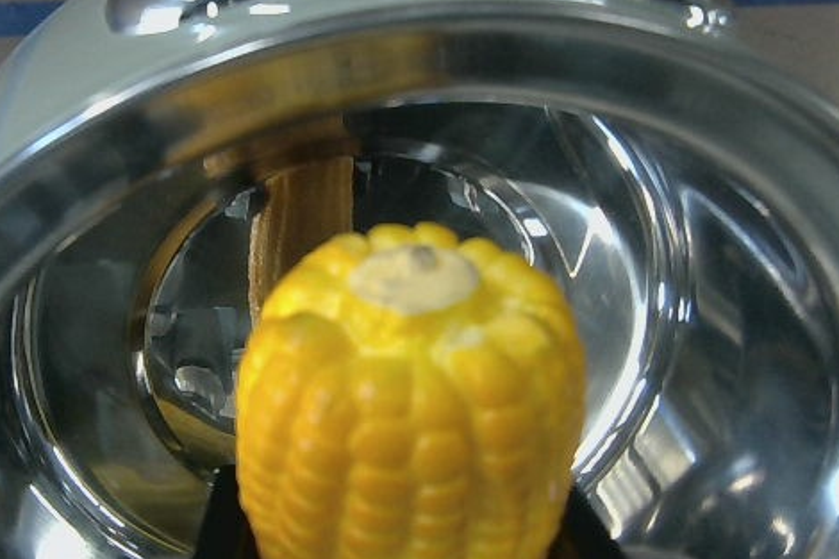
To aim the TCP right at the corn @ [411, 379], is that up or down in the image? up
Estimate the camera's range to the corn @ [411, 379]. (Unit: centimetres) Don't use digits. eleven centimetres
